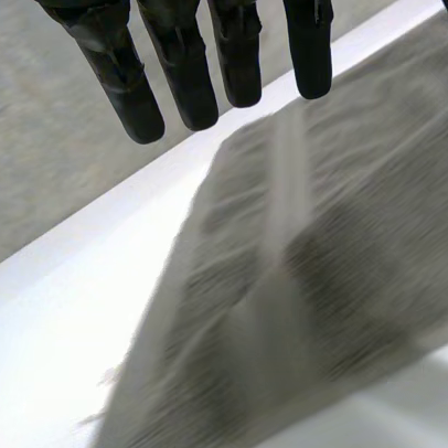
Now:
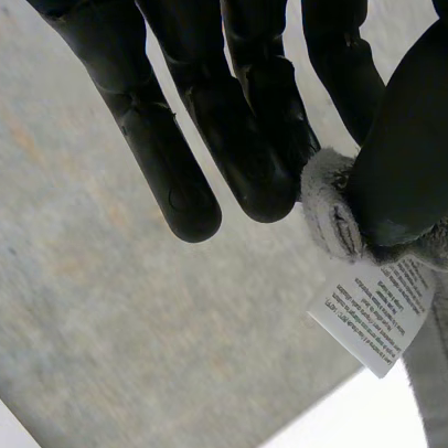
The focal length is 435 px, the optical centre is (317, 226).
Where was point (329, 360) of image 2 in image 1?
[58, 176]
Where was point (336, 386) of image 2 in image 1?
[72, 212]
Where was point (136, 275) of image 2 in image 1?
out of view
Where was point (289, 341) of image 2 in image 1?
out of view
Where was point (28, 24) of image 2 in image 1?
out of view
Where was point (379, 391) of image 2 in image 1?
[120, 201]
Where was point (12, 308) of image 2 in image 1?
out of view
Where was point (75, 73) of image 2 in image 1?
out of view
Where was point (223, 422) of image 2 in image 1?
out of view
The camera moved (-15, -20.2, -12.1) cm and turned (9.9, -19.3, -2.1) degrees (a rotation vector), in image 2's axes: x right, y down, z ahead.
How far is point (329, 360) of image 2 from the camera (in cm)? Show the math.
In image 1: (58, 176)
Lens distortion: small
Corrected for the turn = (58, 176) rotated by (-9.9, 19.3, 2.1) degrees = (230, 248)
Shift in y = 248 − 360 = -112 px
Pixels from centre = 248 − 226 = 22 px
Depth = (focal length × move down − pixels from centre × move ahead) / shift = (435 × (-20.2) − 22 × (-12.1)) / (-112) = (-8787 − (-266.2)) / (-112) = -8520.8 / (-112) = 76.1 cm
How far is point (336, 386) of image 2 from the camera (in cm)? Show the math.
In image 1: (72, 212)
Lens distortion: small
Corrected for the turn = (72, 212) rotated by (-9.9, 19.3, 2.1) degrees = (238, 280)
Shift in y = 280 − 386 = -106 px
Pixels from centre = 280 − 226 = 54 px
Depth = (focal length × move down − pixels from centre × move ahead) / shift = (435 × (-20.2) − 54 × (-12.1)) / (-106) = (-8787 − (-653.4)) / (-106) = -8133.6 / (-106) = 76.7 cm
